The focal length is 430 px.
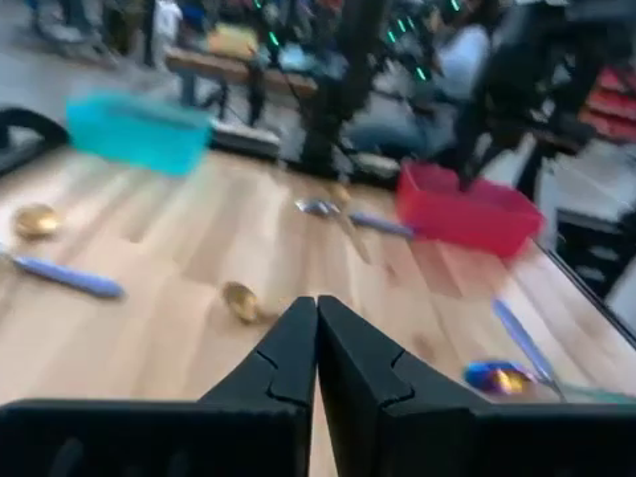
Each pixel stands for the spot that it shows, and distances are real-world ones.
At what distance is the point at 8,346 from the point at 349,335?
29.6cm

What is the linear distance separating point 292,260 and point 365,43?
0.39 m

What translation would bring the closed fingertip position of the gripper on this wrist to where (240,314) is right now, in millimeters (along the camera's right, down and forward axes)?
(-66, 44, 245)

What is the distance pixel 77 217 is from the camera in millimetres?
435

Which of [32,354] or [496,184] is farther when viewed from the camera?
[496,184]

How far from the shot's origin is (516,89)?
44.6cm

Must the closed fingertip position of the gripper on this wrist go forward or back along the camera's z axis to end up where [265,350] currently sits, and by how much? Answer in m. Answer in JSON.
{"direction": "back", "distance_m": 0.037}

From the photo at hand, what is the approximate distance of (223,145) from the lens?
0.73m

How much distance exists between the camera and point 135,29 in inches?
191.35

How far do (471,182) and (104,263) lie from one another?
0.39m

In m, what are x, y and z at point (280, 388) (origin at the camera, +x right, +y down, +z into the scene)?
(-0.005, 0.021, 0.061)

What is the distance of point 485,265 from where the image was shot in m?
0.58

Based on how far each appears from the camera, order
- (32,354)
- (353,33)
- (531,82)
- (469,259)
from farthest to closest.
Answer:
1. (353,33)
2. (469,259)
3. (531,82)
4. (32,354)

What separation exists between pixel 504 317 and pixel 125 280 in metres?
0.39

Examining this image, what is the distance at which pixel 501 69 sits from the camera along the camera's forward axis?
0.44 m

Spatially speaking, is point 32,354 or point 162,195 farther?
point 162,195

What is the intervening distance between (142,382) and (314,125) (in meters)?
0.54

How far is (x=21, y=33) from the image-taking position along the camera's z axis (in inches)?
185.11

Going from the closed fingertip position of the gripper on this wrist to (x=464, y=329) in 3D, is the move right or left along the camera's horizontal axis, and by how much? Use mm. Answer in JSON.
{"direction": "right", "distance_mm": 144}

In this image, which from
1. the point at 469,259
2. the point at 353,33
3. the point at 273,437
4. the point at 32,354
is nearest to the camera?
the point at 273,437

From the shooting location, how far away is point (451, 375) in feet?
1.22

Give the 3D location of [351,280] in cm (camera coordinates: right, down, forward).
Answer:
(3.5, 4.5, 46.9)

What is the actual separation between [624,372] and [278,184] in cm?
47.3

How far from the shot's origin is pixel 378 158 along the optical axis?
2.655 feet

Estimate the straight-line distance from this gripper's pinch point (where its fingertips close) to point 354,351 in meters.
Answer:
0.04

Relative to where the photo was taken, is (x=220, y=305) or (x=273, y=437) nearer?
(x=273, y=437)

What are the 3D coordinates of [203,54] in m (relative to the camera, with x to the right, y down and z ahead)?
(-0.463, -0.740, 1.696)
